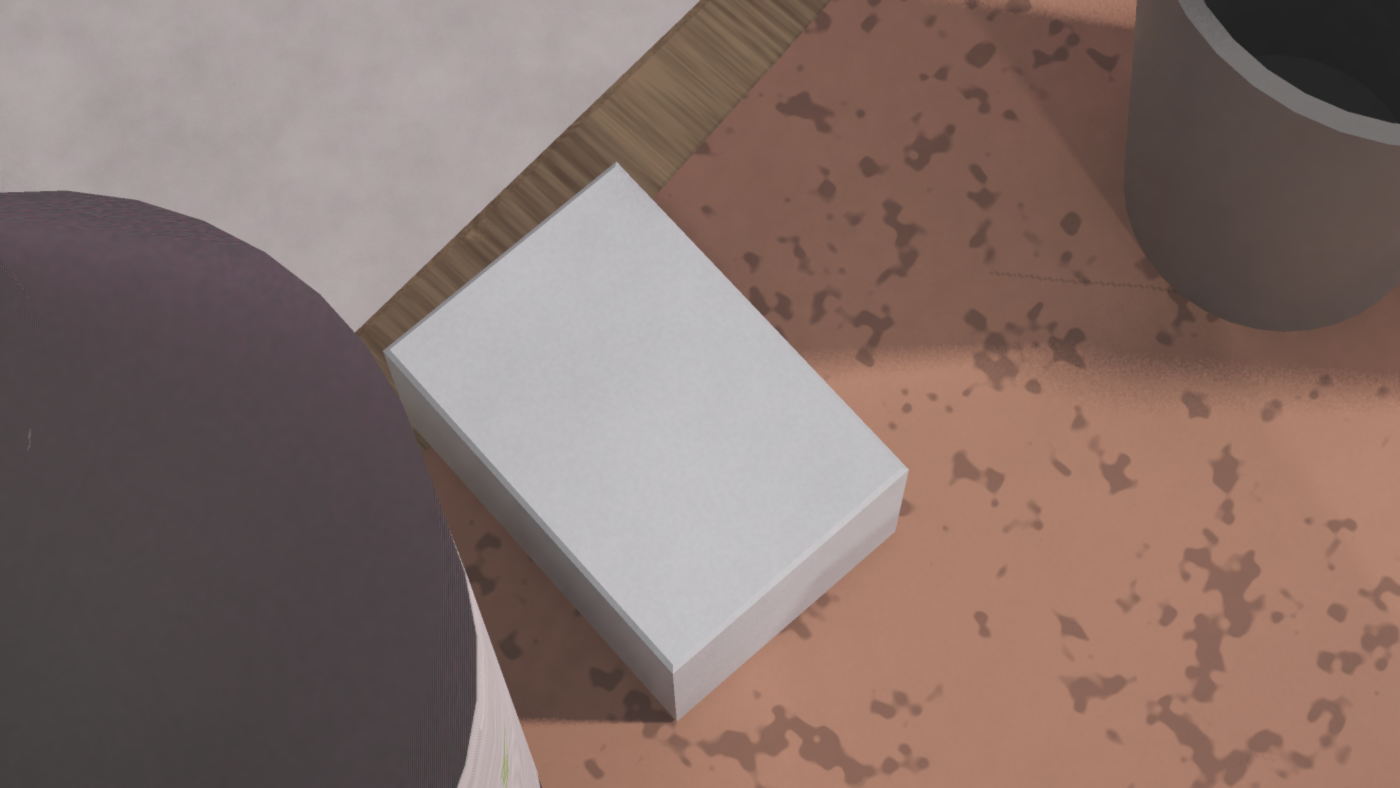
### Guess how far the spot at (1343, 312) is from the lens. Answer in a sentence.
That's 435 mm.

### Is the box near (647, 438) more remote from the camera than the spot at (136, 23)? (Y/N)
N.

### Which is more close to camera, the spot at (405, 273) or the spot at (535, 281)? Answer in a sentence.
The spot at (535, 281) is the nearer one.

